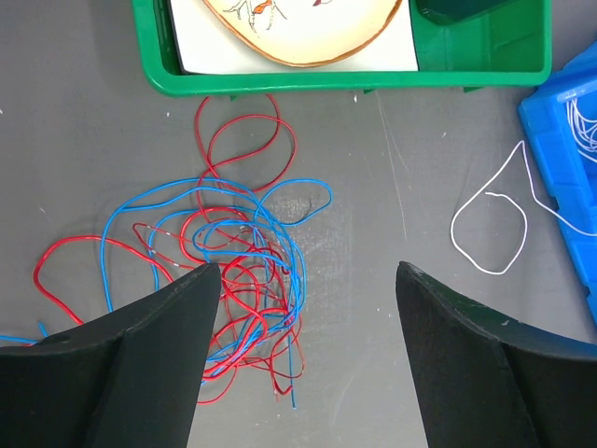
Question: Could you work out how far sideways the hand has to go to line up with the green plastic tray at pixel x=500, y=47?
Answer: Right by 20.5 cm

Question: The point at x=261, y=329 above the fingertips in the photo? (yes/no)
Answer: No

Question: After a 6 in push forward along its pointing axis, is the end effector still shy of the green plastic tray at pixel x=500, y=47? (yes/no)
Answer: Yes

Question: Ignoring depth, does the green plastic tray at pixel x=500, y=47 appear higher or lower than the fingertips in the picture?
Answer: Higher

